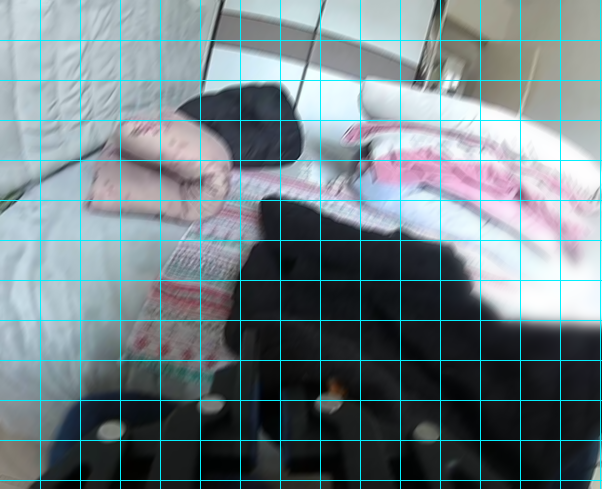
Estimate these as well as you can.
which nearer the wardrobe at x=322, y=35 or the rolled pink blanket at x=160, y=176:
rolled pink blanket
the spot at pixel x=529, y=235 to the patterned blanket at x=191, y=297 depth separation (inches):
14.5
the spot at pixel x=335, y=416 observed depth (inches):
2.7
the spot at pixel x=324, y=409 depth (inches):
2.8
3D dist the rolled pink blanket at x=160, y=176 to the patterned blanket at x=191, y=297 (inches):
11.1
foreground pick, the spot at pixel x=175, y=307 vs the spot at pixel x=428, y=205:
spot at pixel x=175, y=307
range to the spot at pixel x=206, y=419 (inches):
2.6
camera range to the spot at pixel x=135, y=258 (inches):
18.7
